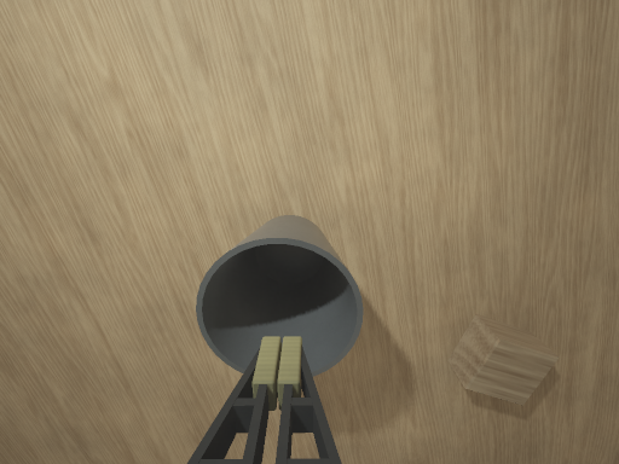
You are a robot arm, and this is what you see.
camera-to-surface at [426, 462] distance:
30 centimetres
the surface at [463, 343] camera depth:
25 centimetres
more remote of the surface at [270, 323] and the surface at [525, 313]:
The surface at [525, 313]
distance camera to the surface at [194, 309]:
25 centimetres
